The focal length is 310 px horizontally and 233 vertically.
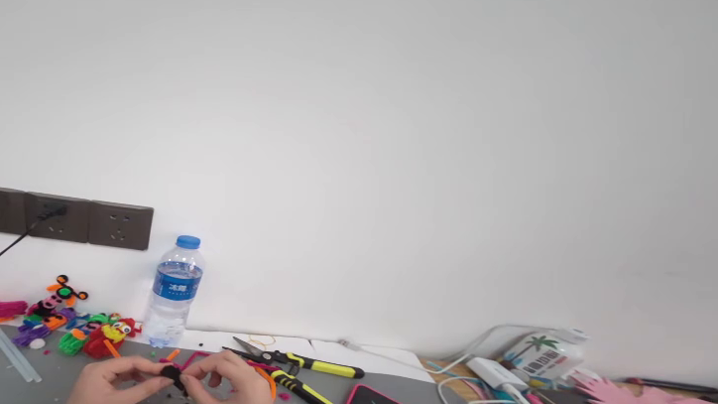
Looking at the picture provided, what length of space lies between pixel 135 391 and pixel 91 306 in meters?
0.247

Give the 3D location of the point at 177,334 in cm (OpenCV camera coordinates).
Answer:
(-22.5, 24.6, 36.3)

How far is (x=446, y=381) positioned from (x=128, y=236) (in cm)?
56.6

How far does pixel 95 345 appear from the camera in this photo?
0.897 ft

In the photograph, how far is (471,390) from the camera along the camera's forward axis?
1.900 ft

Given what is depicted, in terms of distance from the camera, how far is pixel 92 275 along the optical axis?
0.337 metres

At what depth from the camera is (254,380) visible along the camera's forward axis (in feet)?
0.821

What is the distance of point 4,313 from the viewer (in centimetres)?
25.4

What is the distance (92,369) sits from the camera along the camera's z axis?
7.54 inches

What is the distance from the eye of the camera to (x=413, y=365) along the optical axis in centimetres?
57.0

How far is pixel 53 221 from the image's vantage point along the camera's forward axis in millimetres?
287

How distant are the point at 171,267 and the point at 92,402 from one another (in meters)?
0.214

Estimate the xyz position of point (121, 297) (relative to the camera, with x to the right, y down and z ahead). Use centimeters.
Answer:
(-33.0, 18.7, 36.4)

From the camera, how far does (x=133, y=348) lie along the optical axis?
1.103 ft

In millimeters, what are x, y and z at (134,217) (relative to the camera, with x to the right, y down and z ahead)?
(-261, 13, 332)
